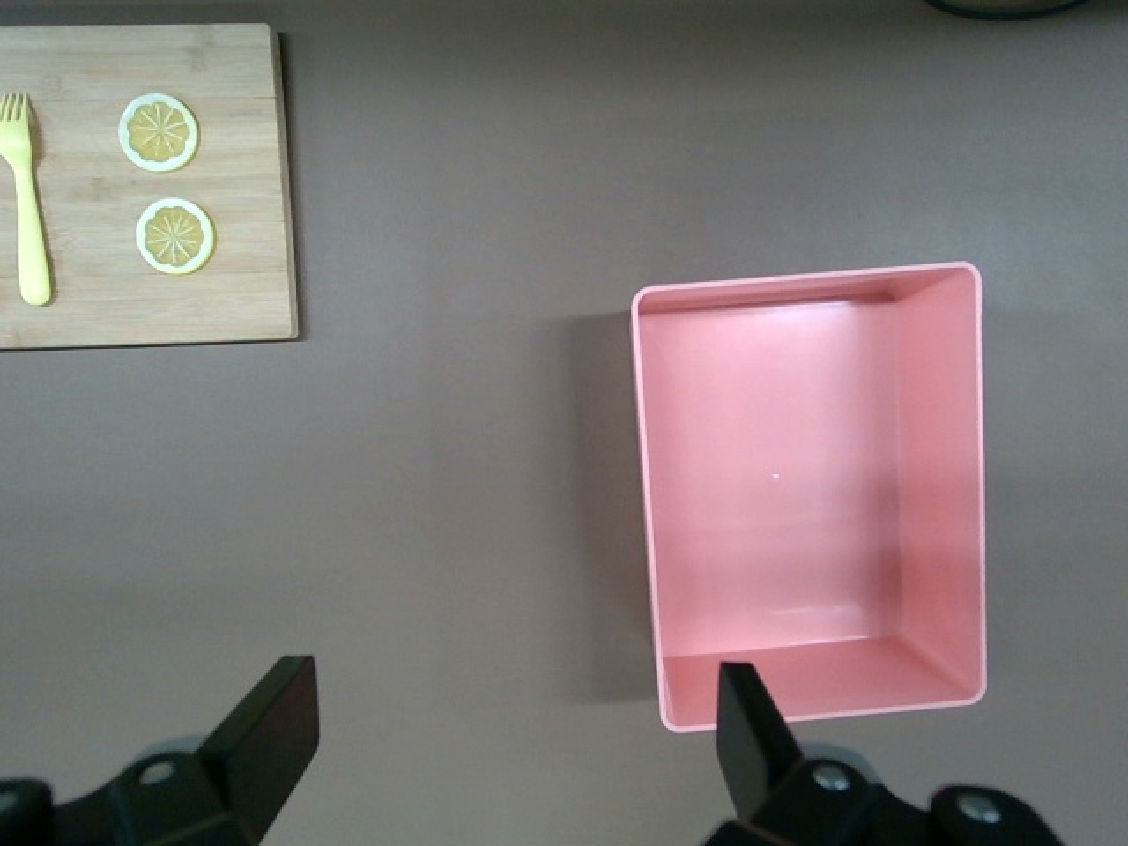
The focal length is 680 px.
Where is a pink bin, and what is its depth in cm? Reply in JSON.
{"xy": [813, 404], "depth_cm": 57.4}
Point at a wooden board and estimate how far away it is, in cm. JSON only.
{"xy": [80, 74], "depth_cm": 52.4}
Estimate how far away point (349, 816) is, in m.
0.601
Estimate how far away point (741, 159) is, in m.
0.553
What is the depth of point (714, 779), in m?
0.606
